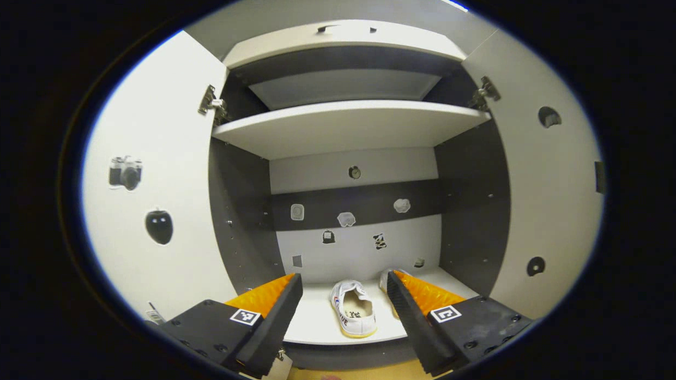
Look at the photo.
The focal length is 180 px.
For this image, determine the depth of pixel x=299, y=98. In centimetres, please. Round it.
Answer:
Somewhere near 42 cm.
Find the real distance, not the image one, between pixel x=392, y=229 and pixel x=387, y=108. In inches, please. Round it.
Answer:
Around 15 in, point to point.
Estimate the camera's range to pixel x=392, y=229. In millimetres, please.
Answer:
Roughly 483 mm.
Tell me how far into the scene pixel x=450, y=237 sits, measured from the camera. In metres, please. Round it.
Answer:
0.40 m from the camera.
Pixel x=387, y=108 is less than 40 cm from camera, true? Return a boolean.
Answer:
True
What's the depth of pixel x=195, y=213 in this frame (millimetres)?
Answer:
I'd estimate 168 mm.
